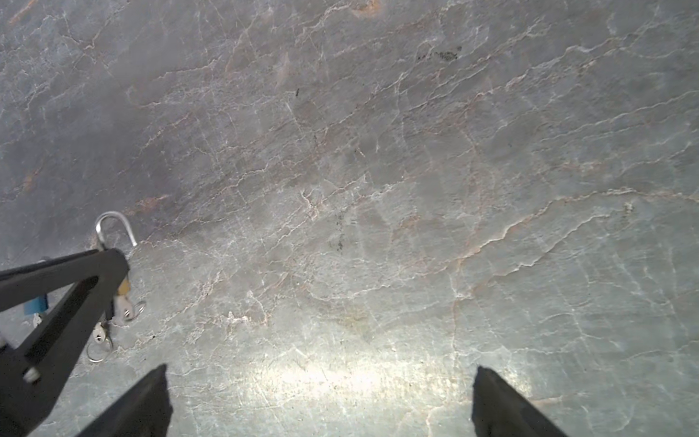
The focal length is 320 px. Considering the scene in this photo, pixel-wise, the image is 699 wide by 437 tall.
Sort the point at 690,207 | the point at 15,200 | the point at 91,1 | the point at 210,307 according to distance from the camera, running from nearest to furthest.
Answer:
the point at 690,207 < the point at 210,307 < the point at 91,1 < the point at 15,200

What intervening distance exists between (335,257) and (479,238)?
0.097 metres

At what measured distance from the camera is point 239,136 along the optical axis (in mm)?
254

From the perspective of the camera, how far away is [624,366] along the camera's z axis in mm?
204

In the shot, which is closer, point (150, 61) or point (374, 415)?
point (374, 415)

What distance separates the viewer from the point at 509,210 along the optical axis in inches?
8.42

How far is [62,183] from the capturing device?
0.985 feet

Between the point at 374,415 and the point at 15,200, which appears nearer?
the point at 374,415

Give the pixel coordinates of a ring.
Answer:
(98, 349)

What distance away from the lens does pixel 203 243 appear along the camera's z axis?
264 millimetres

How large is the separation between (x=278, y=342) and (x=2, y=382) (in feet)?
0.512

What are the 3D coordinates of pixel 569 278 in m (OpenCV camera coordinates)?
(0.130, 0.033, 0.208)

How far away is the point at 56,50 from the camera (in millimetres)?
299

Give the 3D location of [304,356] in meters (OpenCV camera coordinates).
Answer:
(-0.035, 0.097, 0.246)

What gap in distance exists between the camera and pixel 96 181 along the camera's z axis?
0.951 feet

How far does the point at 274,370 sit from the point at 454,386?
13.1 centimetres

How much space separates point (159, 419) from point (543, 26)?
0.879 ft

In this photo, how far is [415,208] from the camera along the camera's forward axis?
0.226m
